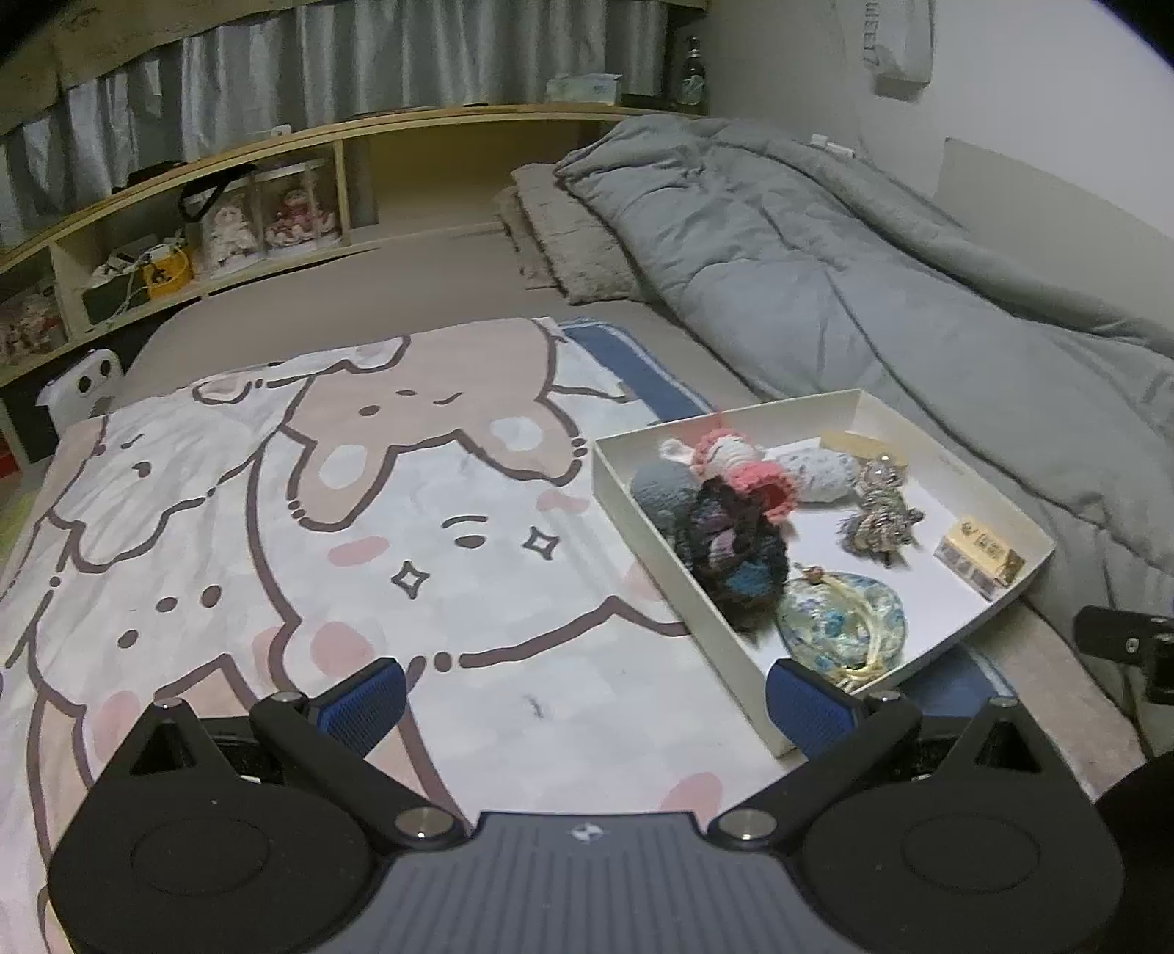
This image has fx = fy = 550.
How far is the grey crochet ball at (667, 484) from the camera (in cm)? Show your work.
Physical size ≈ 4.6 cm
Opposite edges: (647, 515), (681, 463)
Size in pixels = sqrt((681 - 647)^2 + (515 - 463)^2) = 62 px
Distance = focal length * physical size / size in pixels = 550 * 4.6 / 62 = 40.8 cm
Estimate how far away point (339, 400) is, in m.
0.55
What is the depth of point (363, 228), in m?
1.12
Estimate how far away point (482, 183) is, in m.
1.18
